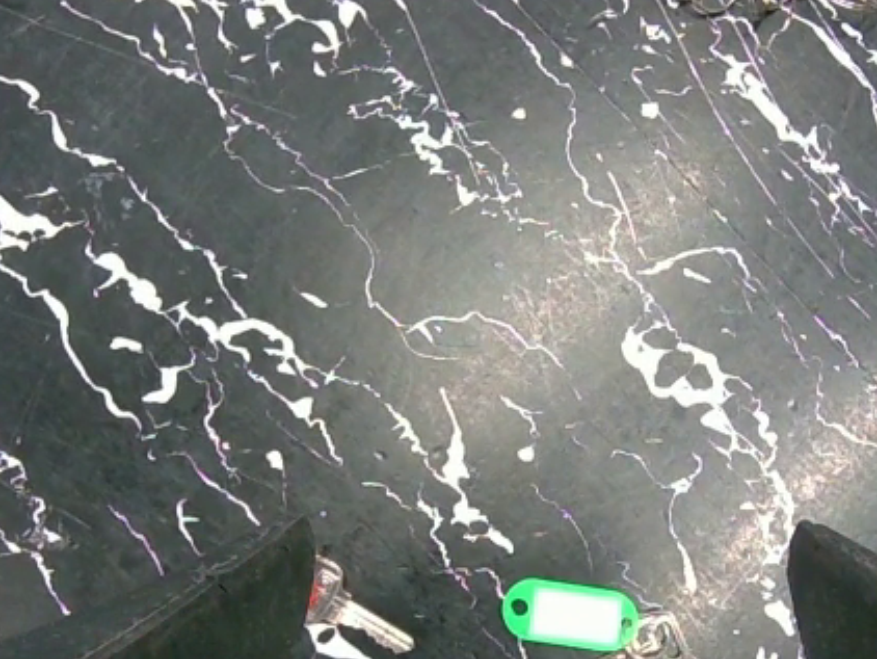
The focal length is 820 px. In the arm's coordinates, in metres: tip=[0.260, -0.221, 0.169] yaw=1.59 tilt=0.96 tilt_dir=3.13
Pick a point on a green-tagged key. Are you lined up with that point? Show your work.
Green-tagged key: at (555, 612)
Where the gripper would land, going straight down: (531, 525)
Offset right in the picture ≈ 0.008 m
Offset up in the picture ≈ -0.030 m
Picture right, in the arm's axes = (cos(yaw), sin(yaw)) = (cos(1.59), sin(1.59)) = (-0.019, 1.000)
Picture up, in the arm's axes = (-sin(yaw), cos(yaw)) = (-1.000, -0.019)
Move = offset right · picture right + offset up · picture up = 0.008 · (-0.019, 1.000) + (-0.030) · (-1.000, -0.019) = (0.030, 0.009) m
Goal = tip + move = (0.260, -0.221) + (0.030, 0.009) = (0.290, -0.212) m
Distance to move = √(0.030² + 0.009²) = 0.031 m
Lined up (within 0.02 m)? 0.031 ≥ 0.02, so no
